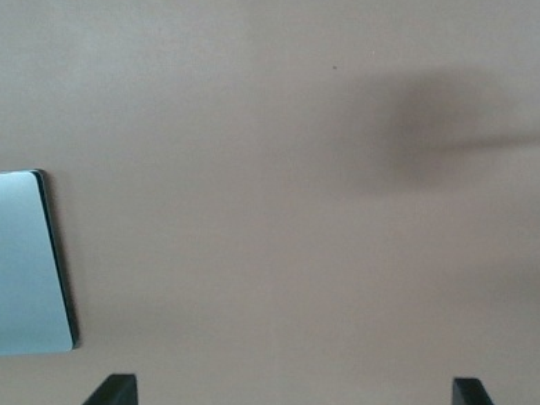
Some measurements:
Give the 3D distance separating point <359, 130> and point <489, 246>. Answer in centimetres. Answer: ~18.7 centimetres
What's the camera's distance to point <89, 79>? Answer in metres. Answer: ~0.586 metres
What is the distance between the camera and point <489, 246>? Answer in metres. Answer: ~0.551 metres
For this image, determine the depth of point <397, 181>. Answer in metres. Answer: ~0.554 metres
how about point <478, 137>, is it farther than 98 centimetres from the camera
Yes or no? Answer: no
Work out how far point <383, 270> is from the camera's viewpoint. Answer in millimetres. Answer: ~575 millimetres
